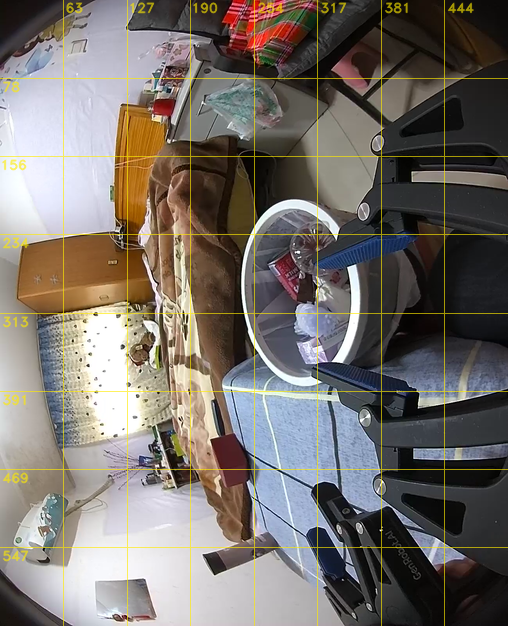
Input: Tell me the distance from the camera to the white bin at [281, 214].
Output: 30.3 centimetres.
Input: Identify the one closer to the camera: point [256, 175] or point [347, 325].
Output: It's point [347, 325].
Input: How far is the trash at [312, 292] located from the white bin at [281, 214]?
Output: They're about 11.4 centimetres apart.
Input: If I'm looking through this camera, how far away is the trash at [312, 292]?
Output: That's 31.4 centimetres.
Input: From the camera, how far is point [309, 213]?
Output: About 24.3 centimetres.
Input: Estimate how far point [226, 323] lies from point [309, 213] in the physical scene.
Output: Best guess: 53.3 centimetres.
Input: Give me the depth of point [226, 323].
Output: Approximately 73.5 centimetres.
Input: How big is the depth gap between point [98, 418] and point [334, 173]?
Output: 135.9 centimetres more distance.
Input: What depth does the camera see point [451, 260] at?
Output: Point [451, 260] sits about 21.8 centimetres away.
